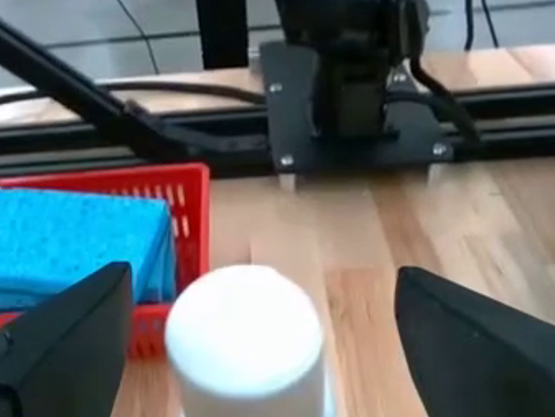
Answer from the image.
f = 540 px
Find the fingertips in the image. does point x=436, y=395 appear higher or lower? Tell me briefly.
In the image, point x=436, y=395 appears lower than the fingertips.
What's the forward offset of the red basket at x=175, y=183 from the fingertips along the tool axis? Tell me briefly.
21.9 cm forward.
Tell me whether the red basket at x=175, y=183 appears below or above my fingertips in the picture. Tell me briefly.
In the picture, the red basket at x=175, y=183 is above the fingertips.
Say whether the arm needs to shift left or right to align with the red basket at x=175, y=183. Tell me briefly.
The answer is left.
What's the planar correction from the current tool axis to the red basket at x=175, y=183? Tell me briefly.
Shift 3.5 cm left and 5.4 cm down.
